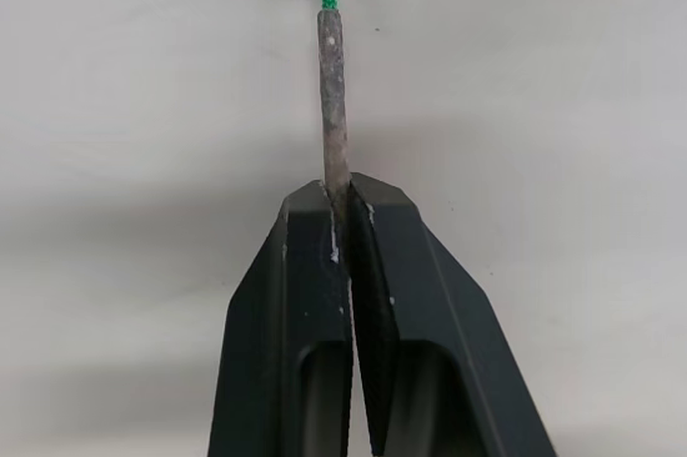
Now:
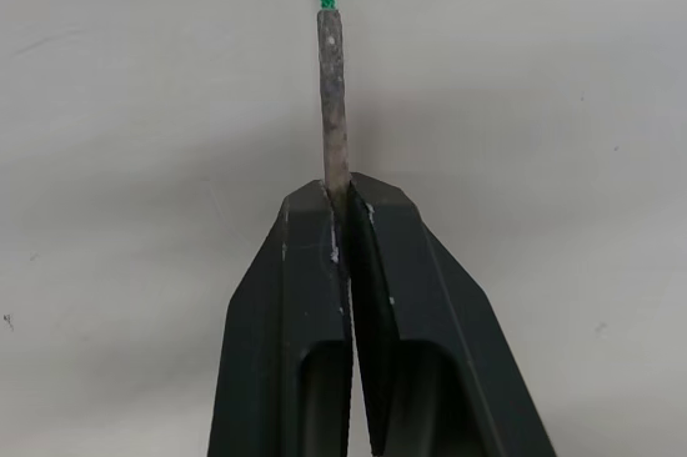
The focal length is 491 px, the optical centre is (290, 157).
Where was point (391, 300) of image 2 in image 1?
on the gripper
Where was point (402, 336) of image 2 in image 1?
on the gripper
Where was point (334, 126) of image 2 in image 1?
moved
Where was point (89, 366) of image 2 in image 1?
out of view
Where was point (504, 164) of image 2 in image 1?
out of view
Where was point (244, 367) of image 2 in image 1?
on the gripper
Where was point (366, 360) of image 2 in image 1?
on the gripper
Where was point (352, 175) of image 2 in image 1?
on the gripper
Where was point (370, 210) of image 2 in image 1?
on the gripper
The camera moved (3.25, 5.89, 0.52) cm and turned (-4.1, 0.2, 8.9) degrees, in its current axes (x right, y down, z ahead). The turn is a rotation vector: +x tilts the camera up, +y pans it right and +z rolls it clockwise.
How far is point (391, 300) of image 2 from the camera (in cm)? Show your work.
Match in image 1: it moves with the camera, so can't triangulate
Estimated depth: about 6.2 cm
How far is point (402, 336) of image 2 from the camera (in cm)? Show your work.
Match in image 1: it moves with the camera, so can't triangulate
Estimated depth: about 5.9 cm
